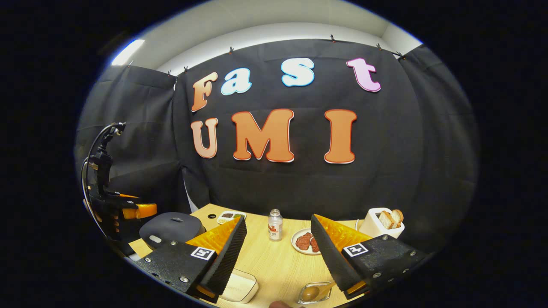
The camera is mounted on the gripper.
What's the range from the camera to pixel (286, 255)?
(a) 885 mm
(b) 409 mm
(b) 409 mm
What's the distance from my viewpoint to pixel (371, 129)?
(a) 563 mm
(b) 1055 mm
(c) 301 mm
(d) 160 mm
(a) 563 mm
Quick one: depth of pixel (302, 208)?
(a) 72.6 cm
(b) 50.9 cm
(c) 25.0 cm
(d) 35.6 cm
(a) 72.6 cm
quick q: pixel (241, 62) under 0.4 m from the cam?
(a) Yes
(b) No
(b) No
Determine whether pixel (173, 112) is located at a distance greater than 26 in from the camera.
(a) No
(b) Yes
(b) Yes
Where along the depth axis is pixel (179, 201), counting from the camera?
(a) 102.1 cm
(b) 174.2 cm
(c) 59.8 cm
(a) 102.1 cm
